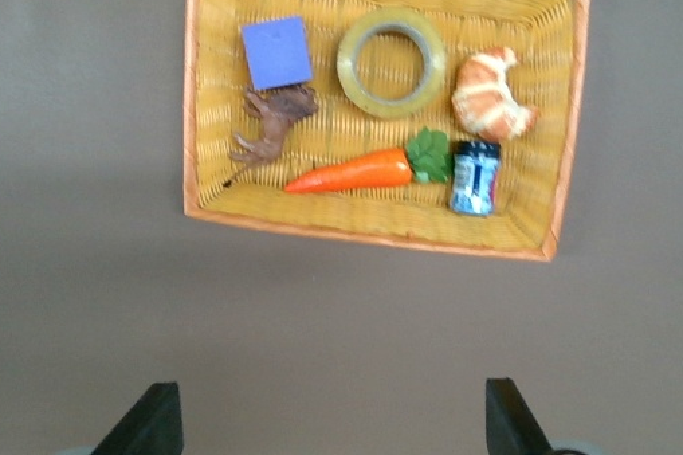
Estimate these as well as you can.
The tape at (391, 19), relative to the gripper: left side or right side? right
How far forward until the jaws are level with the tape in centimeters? 38.8
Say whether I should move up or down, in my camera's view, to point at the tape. up
